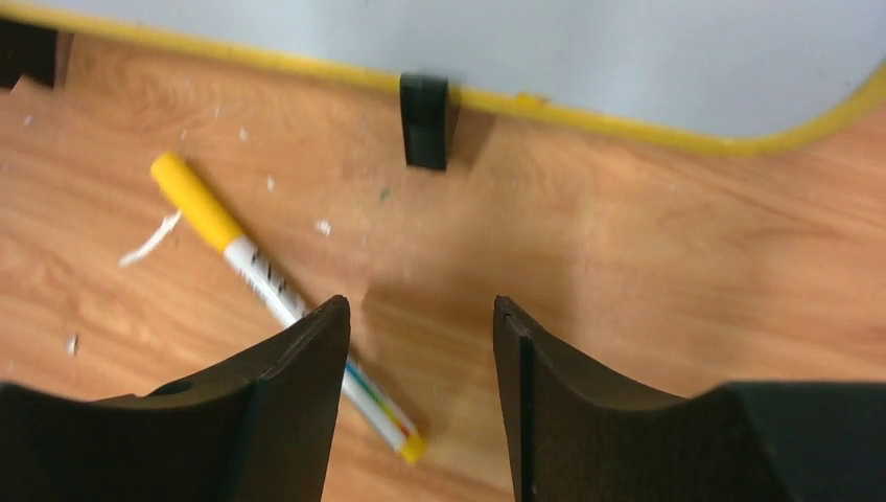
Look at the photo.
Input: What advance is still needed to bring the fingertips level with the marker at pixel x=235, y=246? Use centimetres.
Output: Around 2.3 centimetres forward.
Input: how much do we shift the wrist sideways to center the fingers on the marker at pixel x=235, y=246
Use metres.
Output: Should be 0.067 metres to the left.
